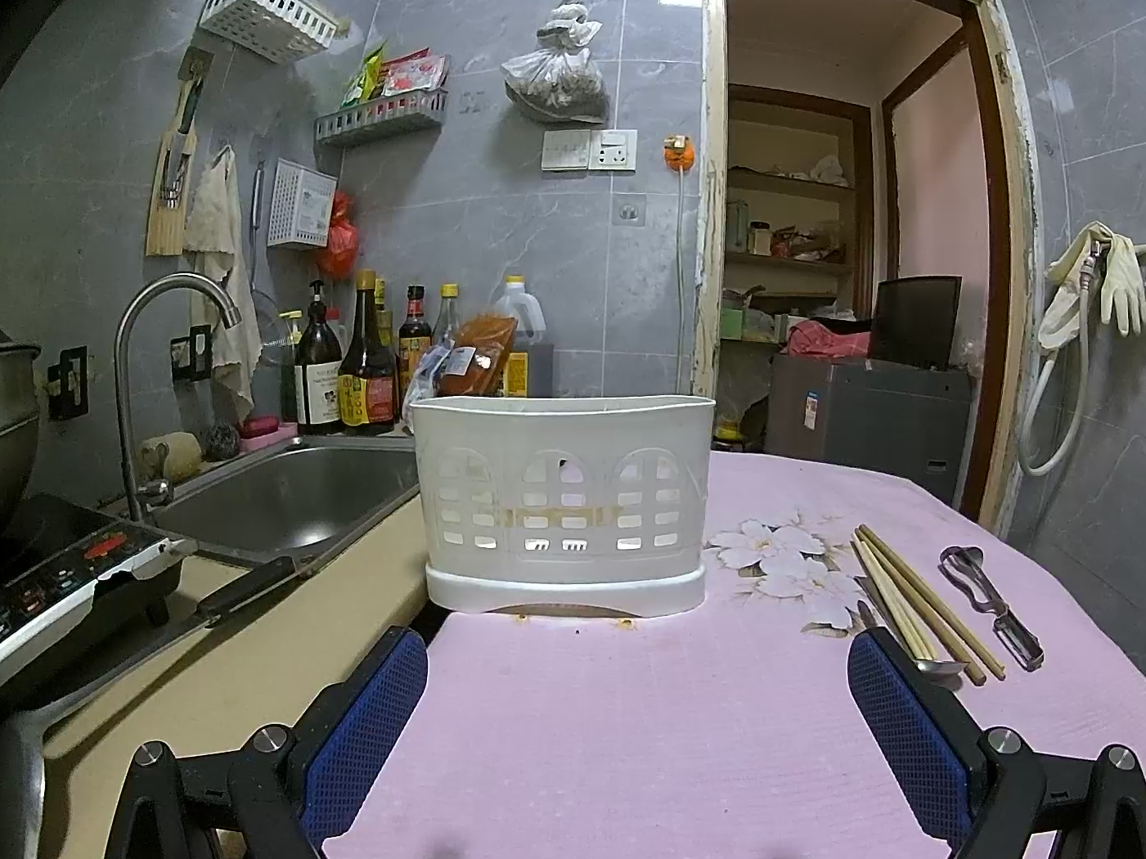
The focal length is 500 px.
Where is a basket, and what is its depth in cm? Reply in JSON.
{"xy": [550, 502], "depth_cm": 28.4}
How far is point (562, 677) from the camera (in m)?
0.246
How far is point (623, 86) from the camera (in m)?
0.720
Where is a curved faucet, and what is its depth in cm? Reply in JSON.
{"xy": [227, 303], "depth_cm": 52.4}
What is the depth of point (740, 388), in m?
2.161
